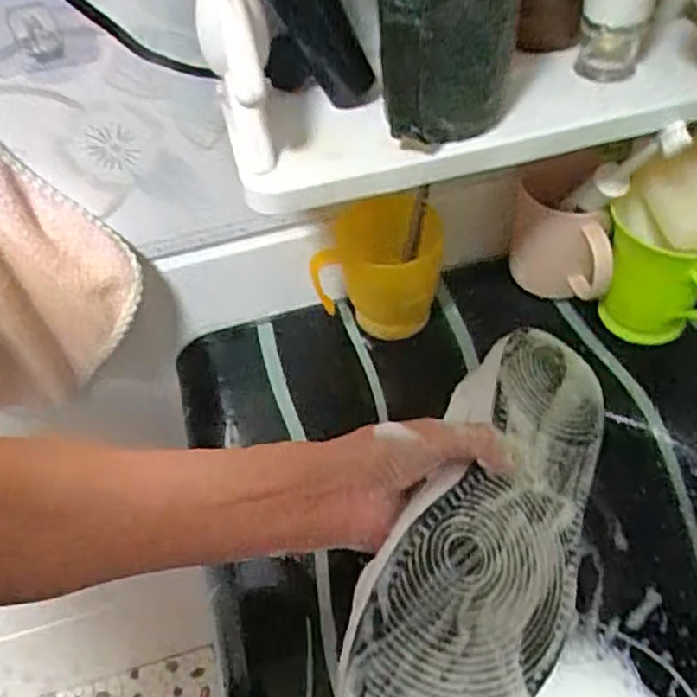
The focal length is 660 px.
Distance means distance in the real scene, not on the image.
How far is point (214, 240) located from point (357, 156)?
0.202 metres

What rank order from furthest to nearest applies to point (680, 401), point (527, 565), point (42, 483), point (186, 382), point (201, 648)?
1. point (201, 648)
2. point (186, 382)
3. point (680, 401)
4. point (527, 565)
5. point (42, 483)

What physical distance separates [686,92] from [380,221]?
250 mm

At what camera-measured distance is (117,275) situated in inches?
19.69

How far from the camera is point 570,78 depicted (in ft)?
1.356

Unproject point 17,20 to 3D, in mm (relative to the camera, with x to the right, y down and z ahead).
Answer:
(-198, -196, 397)

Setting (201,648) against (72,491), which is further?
(201,648)

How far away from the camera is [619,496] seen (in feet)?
1.758

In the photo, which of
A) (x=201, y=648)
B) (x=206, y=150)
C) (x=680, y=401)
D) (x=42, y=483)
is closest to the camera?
(x=42, y=483)

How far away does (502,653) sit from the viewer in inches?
13.54

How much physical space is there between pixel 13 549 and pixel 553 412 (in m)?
0.317

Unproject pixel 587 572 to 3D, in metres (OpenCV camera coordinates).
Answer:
(0.197, 0.184, 0.546)

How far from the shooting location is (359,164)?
37.9 cm

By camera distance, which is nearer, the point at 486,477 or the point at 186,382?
the point at 486,477

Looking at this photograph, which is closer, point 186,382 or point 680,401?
point 680,401

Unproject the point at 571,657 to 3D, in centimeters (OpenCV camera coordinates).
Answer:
(17.6, 24.5, 52.6)

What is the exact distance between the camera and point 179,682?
1.157m

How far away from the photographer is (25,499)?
329mm

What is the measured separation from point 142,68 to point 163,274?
0.191 meters

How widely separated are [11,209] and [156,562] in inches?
10.01

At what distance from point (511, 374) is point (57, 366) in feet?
1.325

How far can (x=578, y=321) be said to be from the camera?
1.940ft

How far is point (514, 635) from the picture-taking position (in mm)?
348
